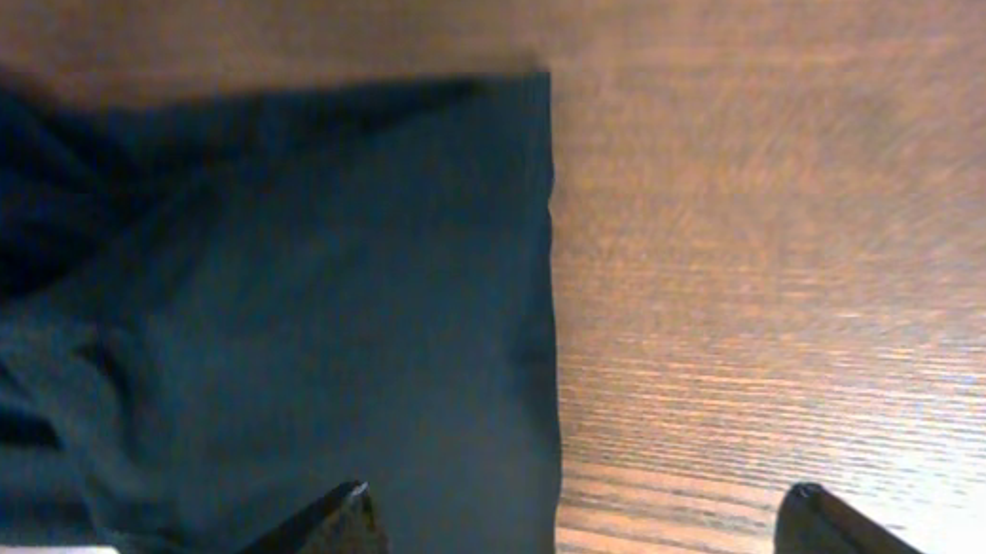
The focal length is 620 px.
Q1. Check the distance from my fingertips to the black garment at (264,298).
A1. Roughly 18.1 cm

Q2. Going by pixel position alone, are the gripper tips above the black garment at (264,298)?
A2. No

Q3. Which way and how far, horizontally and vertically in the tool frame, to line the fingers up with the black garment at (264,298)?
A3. Left: 11.8 cm, down: 2.7 cm

